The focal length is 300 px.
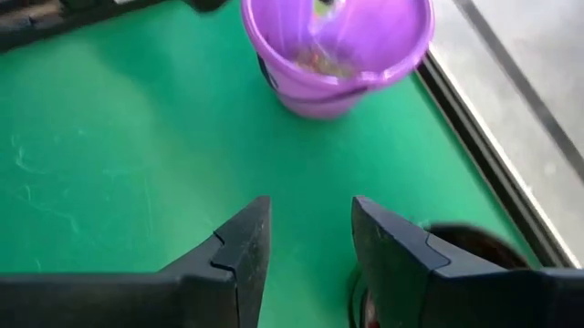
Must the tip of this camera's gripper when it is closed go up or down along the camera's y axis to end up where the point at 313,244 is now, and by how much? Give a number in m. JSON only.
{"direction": "down", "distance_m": 0.072}

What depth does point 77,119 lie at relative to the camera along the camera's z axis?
347 mm

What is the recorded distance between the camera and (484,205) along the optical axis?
0.357 m

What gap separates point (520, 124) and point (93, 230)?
1.678 metres

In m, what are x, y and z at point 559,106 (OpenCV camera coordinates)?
(1.293, -0.272, 1.423)

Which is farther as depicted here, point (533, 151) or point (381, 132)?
point (533, 151)

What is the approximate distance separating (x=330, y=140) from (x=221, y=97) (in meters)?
0.145

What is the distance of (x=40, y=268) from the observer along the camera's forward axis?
302mm

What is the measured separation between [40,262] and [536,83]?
1.921m

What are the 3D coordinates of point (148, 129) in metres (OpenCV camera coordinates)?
(-0.170, -0.039, 0.351)

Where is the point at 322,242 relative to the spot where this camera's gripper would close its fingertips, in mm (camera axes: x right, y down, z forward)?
(24, 71, 222)

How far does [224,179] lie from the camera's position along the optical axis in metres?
0.342

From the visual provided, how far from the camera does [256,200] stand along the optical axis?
10.1 cm

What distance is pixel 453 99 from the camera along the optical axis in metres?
0.375

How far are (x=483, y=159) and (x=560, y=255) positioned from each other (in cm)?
13.1

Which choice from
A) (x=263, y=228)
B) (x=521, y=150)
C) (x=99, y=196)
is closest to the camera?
(x=263, y=228)

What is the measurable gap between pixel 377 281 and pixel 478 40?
5.928ft

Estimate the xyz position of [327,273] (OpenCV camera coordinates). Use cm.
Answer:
(3.8, 12.1, 32.2)

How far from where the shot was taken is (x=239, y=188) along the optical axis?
13.39 inches

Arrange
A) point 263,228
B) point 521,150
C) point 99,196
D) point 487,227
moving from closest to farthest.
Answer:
1. point 263,228
2. point 99,196
3. point 487,227
4. point 521,150

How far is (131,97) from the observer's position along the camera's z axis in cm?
36.0

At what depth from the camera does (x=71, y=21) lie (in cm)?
37.1

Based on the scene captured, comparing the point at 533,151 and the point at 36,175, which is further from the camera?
the point at 533,151

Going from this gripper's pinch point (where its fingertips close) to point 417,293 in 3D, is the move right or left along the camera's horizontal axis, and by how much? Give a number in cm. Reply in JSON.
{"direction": "right", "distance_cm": 1.7}

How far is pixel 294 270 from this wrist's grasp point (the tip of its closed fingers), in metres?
0.233

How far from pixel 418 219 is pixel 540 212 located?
0.473 ft
